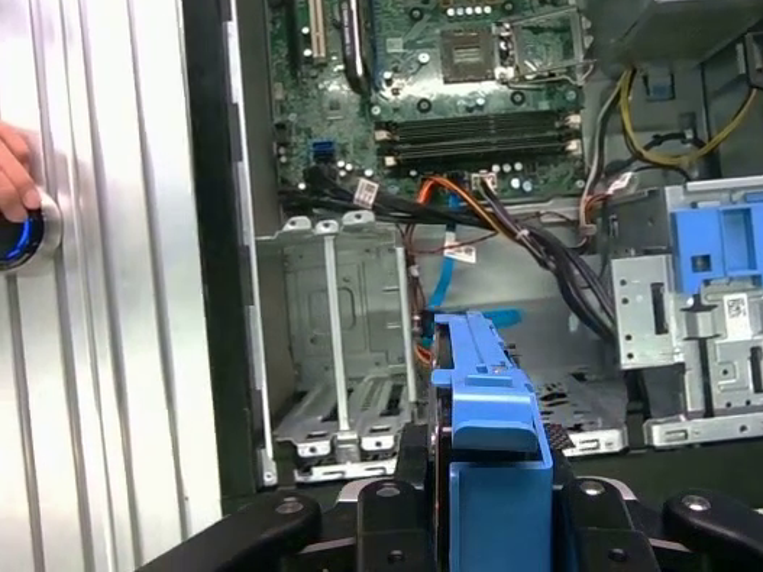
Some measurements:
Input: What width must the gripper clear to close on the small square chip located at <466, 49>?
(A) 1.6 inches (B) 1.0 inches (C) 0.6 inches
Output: A
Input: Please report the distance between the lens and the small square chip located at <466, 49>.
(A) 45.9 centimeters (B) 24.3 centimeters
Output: A
